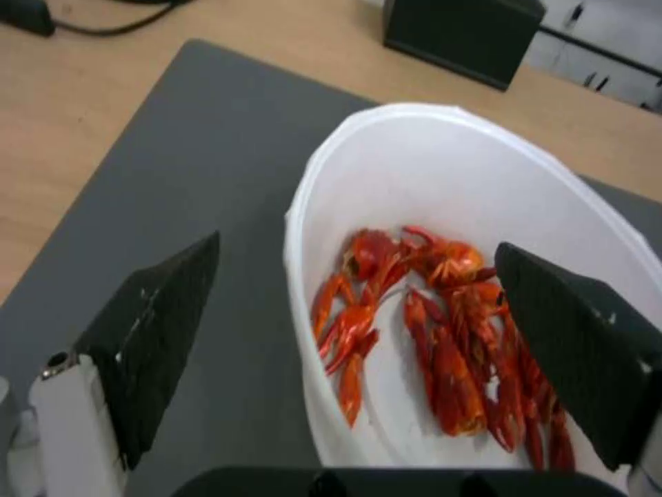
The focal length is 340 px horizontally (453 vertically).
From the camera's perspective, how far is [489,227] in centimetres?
25.4

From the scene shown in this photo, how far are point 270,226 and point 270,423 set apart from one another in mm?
119

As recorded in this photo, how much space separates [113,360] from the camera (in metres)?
0.07

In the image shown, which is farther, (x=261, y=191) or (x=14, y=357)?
(x=261, y=191)

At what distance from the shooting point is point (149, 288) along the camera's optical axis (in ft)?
0.28

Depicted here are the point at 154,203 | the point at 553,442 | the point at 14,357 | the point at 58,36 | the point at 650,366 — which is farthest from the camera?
the point at 58,36

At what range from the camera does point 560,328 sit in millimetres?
90

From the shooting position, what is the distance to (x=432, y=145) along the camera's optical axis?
0.778 feet

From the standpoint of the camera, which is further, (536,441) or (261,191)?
(261,191)

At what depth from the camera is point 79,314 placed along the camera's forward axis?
0.674 ft

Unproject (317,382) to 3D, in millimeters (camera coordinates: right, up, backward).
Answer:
(-5, -36, -121)

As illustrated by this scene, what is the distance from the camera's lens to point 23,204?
233mm

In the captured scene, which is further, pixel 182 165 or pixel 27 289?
pixel 182 165

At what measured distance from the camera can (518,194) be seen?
24.1cm

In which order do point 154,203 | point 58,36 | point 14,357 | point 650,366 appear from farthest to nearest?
point 58,36
point 154,203
point 14,357
point 650,366

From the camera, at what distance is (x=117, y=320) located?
7.7 cm

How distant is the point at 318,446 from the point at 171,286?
128 millimetres

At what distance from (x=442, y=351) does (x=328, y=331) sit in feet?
0.24

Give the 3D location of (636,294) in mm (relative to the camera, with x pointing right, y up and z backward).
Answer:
(188, -21, -202)

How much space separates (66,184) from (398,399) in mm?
272

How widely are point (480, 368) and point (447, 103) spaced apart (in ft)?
1.01

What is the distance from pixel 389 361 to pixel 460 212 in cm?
10.3

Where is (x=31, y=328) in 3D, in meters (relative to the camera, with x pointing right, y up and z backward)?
(-0.179, -0.036, -0.195)
